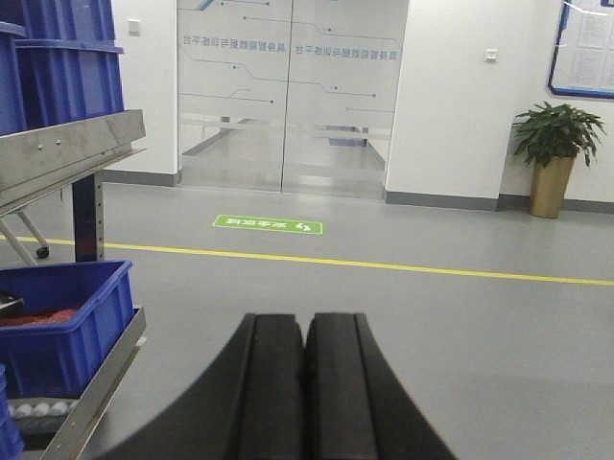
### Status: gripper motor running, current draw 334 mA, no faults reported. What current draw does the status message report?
334 mA

### Report the depth value at the point at (67,154). I need it in m.
0.83 m

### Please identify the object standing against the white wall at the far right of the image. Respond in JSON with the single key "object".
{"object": "potted plant"}

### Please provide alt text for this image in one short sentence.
A dark gripper faces an open grey floor in a bright indoor space with blue plastic bins on the left.

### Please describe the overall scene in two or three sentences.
The image shows a bright indoor space with a grey floor crossed by a yellow line, with white walls and glass panels in the background. Blue plastic bins rest on metal structures at the left, and a leafy potted plant stands at the right. Dark gripper fingers extend into view from the bottom edge.

